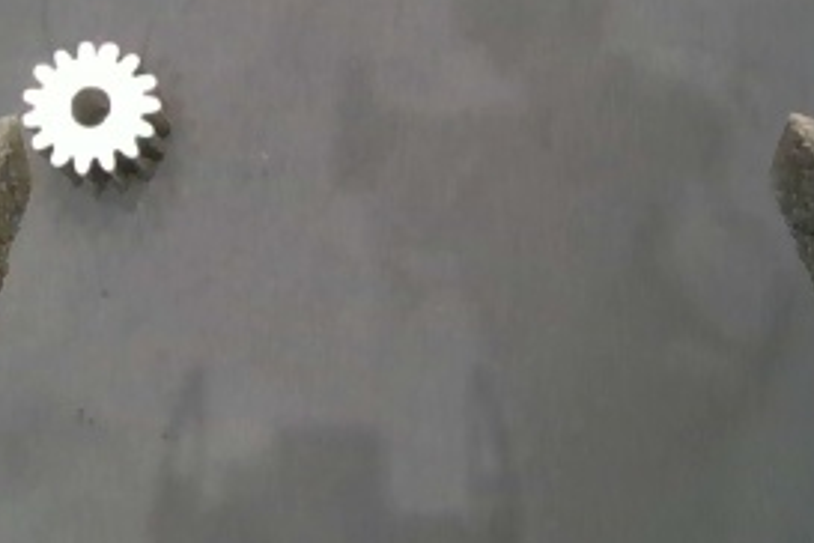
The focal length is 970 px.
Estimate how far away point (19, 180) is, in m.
0.12
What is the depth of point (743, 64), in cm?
38.5
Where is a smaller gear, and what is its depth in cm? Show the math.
Location: (96, 114)
Opposite edges: (96, 46), (96, 180)
Apparent size = 180 - 46 = 134 px
Actual size ≈ 5.0 cm
Depth = focal length * actual size / apparent size = 970 * 5.0 / 134 = 36.2 cm
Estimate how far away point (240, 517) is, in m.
0.35
